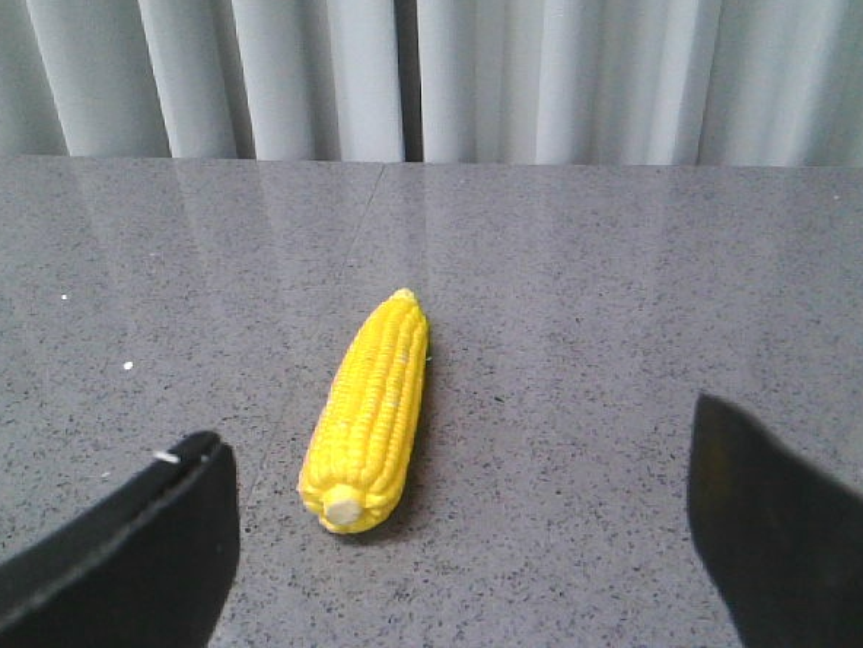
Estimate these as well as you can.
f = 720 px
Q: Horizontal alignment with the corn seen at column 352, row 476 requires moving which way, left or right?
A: Left.
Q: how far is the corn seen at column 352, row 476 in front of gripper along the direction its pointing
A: ~16.6 centimeters.
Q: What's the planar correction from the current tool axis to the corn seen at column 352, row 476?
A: 4.8 centimeters to the left, 11.9 centimeters down.
